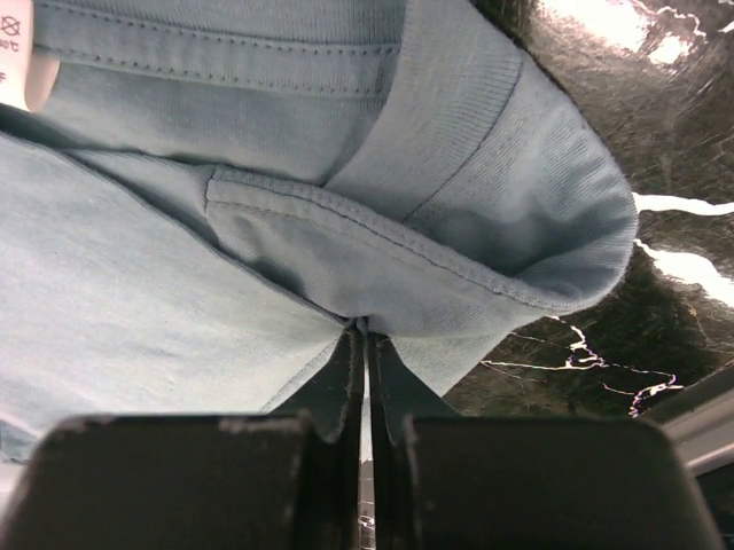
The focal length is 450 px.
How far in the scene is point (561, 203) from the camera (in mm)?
104

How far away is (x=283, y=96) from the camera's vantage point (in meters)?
0.096

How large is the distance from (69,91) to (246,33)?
4.2cm

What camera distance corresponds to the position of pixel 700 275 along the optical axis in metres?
0.121

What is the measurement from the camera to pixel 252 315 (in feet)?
0.465

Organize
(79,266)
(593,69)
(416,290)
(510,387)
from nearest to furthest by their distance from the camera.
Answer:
(593,69) < (416,290) < (79,266) < (510,387)

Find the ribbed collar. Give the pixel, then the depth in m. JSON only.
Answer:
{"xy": [442, 109], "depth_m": 0.092}

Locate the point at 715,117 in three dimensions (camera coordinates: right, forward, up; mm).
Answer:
(72, 93, 34)

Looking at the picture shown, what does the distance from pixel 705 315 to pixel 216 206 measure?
0.143 m

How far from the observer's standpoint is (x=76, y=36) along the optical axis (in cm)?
9.0

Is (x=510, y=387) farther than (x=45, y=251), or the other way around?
(x=510, y=387)

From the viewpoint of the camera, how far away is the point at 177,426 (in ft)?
0.111

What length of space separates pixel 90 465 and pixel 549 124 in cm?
9.5

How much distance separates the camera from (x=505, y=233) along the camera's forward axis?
11.2 cm

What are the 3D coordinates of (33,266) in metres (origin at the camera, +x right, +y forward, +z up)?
(-0.108, 0.142, 0.004)

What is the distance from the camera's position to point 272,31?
89 millimetres

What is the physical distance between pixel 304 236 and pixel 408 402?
52 mm

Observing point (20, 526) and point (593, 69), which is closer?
point (20, 526)
